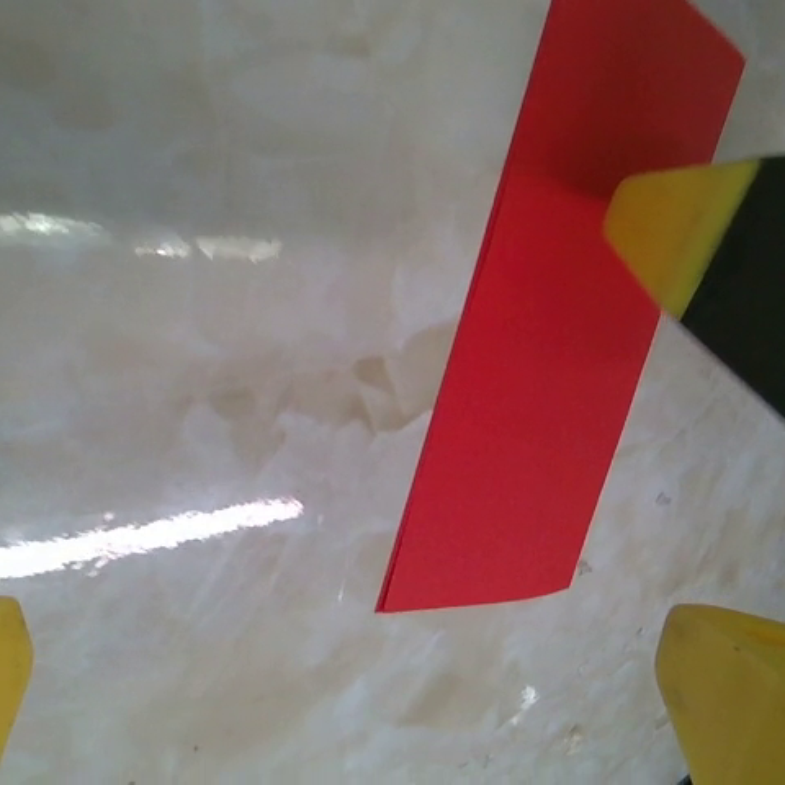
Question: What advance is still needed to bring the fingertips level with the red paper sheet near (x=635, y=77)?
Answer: 13.6 cm or so.

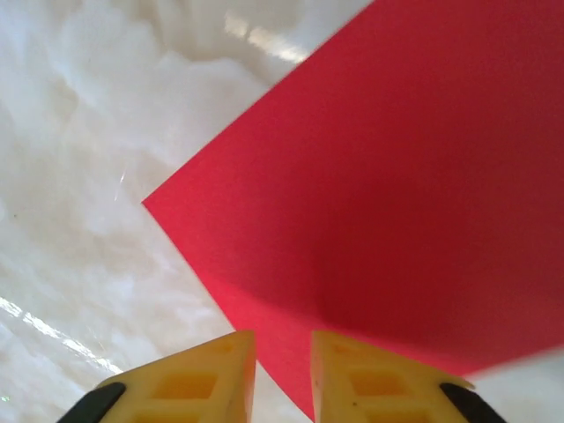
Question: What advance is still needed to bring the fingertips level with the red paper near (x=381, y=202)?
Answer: 1.1 cm or so.

